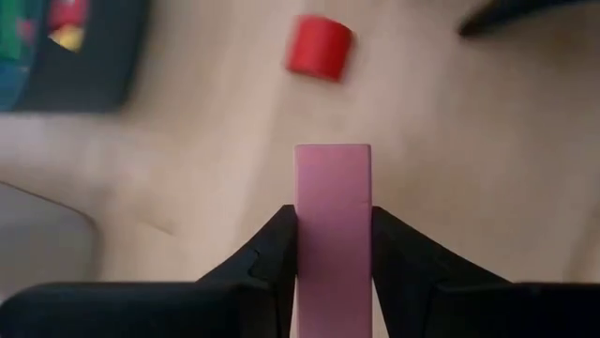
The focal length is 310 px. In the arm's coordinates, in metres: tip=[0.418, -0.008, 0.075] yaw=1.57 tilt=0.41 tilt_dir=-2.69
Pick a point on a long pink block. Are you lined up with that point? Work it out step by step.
Long pink block: at (334, 225)
Going straight down, the gripper lands at: (330, 225)
Offset right in the picture: about 0.003 m
Offset up in the picture: about 0.002 m
Picture right, in the arm's axes = (cos(yaw), sin(yaw)) = (cos(1.57), sin(1.57)) = (0.001, 1.000)
Picture up, in the arm's axes = (-sin(yaw), cos(yaw)) = (-1.000, 0.001)
Move = offset right * picture right + offset up * picture up = 0.003 * (0.001, 1.000) + 0.002 * (-1.000, 0.001) = (-0.002, 0.003) m
New position = tip + move = (0.418, -0.008) + (-0.002, 0.003) = (0.416, -0.005) m
Length of the move = sqrt((-0.002)^2 + 0.003^2) = 0.004 m
Lined up (within 0.02 m)? 0.004 < 0.02, so yes
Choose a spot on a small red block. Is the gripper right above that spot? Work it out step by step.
Small red block: at (319, 47)
Going straight down, the gripper lands at: (330, 225)
Offset right in the picture: about -0.011 m
Offset up in the picture: about 0.089 m
Picture right, in the arm's axes = (cos(yaw), sin(yaw)) = (cos(1.57), sin(1.57)) = (0.001, 1.000)
Picture up, in the arm's axes = (-sin(yaw), cos(yaw)) = (-1.000, 0.001)
Move = offset right * picture right + offset up * picture up = -0.011 * (0.001, 1.000) + 0.089 * (-1.000, 0.001) = (-0.089, -0.011) m
New position = tip + move = (0.418, -0.008) + (-0.089, -0.011) = (0.329, -0.019) m
Length of the move = sqrt((-0.089)^2 + (-0.011)^2) = 0.090 m
Lined up (within 0.02 m)? 0.090 >= 0.02, so no
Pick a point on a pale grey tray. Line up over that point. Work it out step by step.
Pale grey tray: at (38, 245)
Going straight down, the gripper lands at: (330, 225)
Offset right in the picture: about -0.189 m
Offset up in the picture: about -0.026 m
Picture right, in the arm's axes = (cos(yaw), sin(yaw)) = (cos(1.57), sin(1.57)) = (0.001, 1.000)
Picture up, in the arm's axes = (-sin(yaw), cos(yaw)) = (-1.000, 0.001)
Move = offset right * picture right + offset up * picture up = -0.189 * (0.001, 1.000) + (-0.026) * (-1.000, 0.001) = (0.026, -0.189) m
New position = tip + move = (0.418, -0.008) + (0.026, -0.189) = (0.444, -0.197) m
Length of the move = sqrt(0.026^2 + (-0.189)^2) = 0.191 m
Lined up already (within 0.02 m)? 0.191 >= 0.02, so no
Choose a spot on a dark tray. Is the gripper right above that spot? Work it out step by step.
Dark tray: at (84, 76)
Going straight down, the gripper lands at: (330, 225)
Offset right in the picture: about -0.152 m
Offset up in the picture: about 0.078 m
Picture right, in the arm's axes = (cos(yaw), sin(yaw)) = (cos(1.57), sin(1.57)) = (0.001, 1.000)
Picture up, in the arm's axes = (-sin(yaw), cos(yaw)) = (-1.000, 0.001)
Move = offset right * picture right + offset up * picture up = -0.152 * (0.001, 1.000) + 0.078 * (-1.000, 0.001) = (-0.078, -0.152) m
New position = tip + move = (0.418, -0.008) + (-0.078, -0.152) = (0.340, -0.160) m
Length of the move = sqrt((-0.078)^2 + (-0.152)^2) = 0.171 m
Lined up (within 0.02 m)? 0.171 >= 0.02, so no
